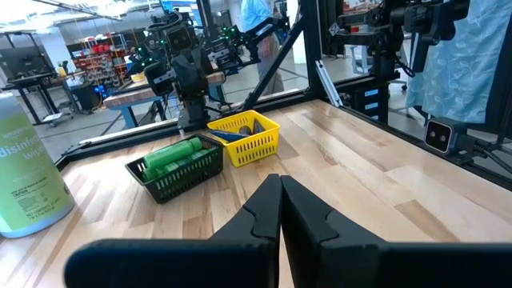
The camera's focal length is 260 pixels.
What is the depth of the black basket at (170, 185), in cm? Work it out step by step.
Physical size ≈ 14.7 cm
Edge pixels: (141, 185), (223, 148)
Size in pixels = √((223 − 141)² + (185 − 148)²) = 90 px
Depth = focal length × physical size ÷ size in pixels = 260 × 14.7 ÷ 90 = 42.5 cm
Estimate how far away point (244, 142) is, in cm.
46.8
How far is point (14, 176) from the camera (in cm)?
38.5
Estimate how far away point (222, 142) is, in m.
0.471
